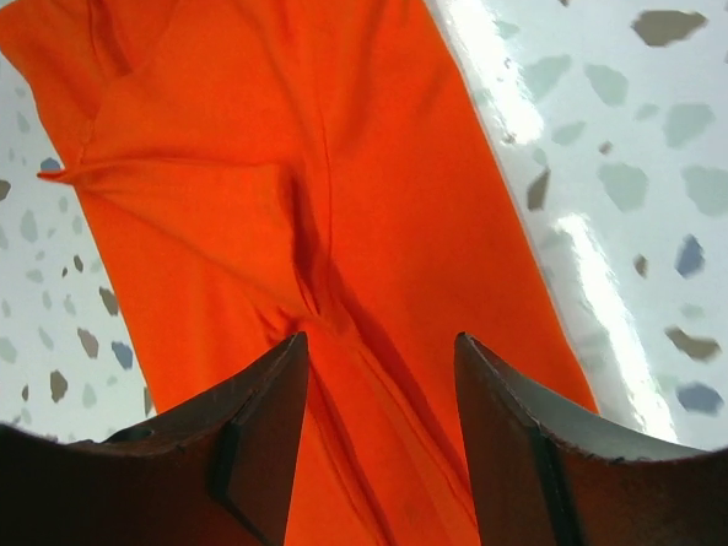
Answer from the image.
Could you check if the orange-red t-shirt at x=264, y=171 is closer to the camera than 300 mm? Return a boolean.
True
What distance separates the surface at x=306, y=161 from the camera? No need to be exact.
229 mm
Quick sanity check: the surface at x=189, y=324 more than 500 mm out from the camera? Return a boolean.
False
